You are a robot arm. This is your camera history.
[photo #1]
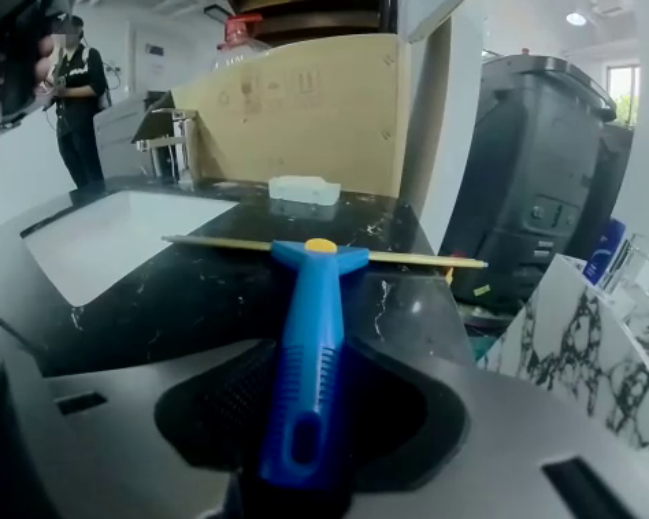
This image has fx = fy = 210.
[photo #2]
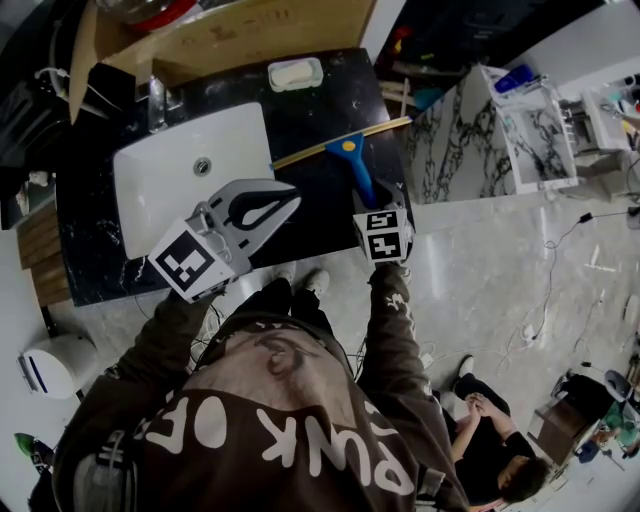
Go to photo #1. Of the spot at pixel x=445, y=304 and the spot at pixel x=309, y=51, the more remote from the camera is the spot at pixel x=309, y=51.
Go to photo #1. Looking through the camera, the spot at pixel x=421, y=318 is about 15.3 cm away.
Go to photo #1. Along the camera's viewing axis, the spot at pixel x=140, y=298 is 13.4 cm out.
